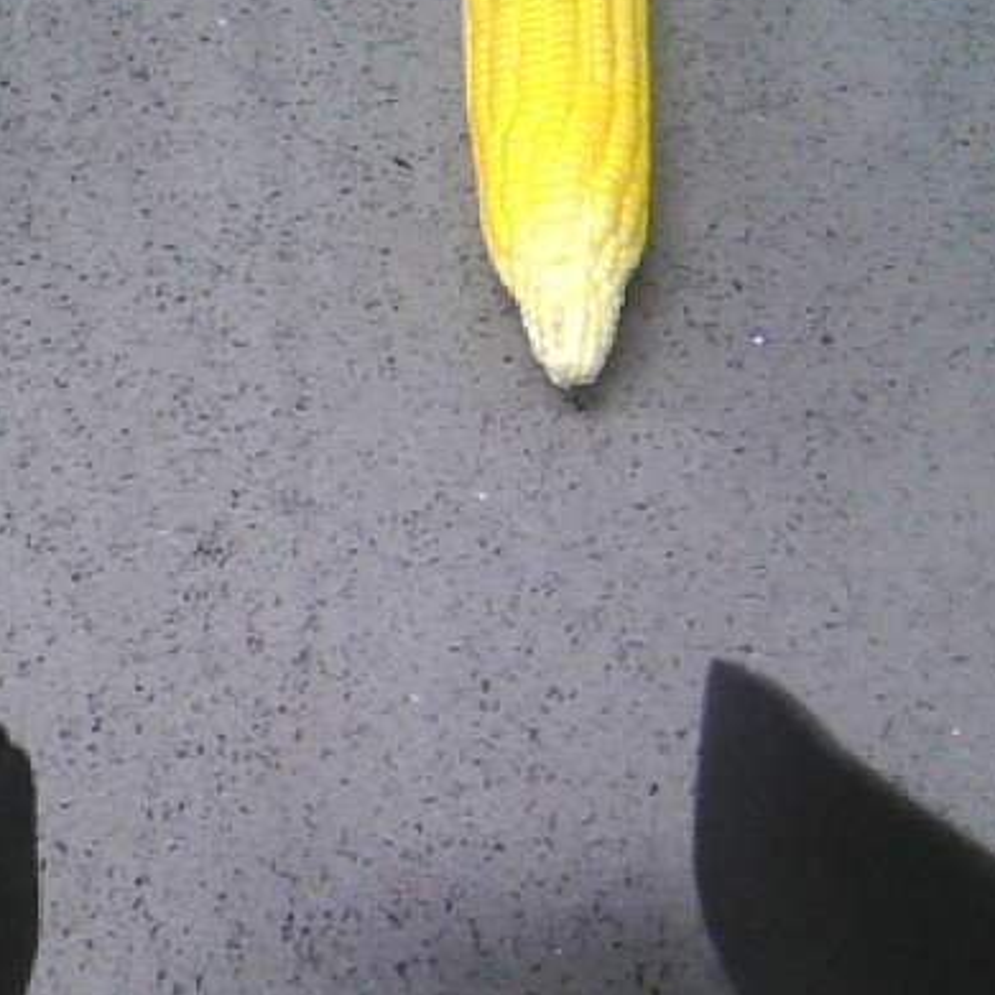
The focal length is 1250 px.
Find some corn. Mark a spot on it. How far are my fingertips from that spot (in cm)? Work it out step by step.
Where the fingertips would meet: at (381, 805), depth ≈ 11.7 cm
Corn: at (557, 19), depth ≈ 32.7 cm
Ahead = object depth - fingertip depth = 32.7 - 11.7 = 21.0 cm
Right of the fingertips ≈ 5.1 cm
Down from the fingertips ≈ -14.6 cm
Straight-line distance = sqrt(ahead^2 + right^2 + down^2) = sqrt(21.0^2 + 5.1^2 + (-14.6)^2) = 26.1 cm
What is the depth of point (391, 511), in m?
0.30
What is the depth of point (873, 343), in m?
0.33
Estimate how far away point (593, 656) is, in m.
0.28
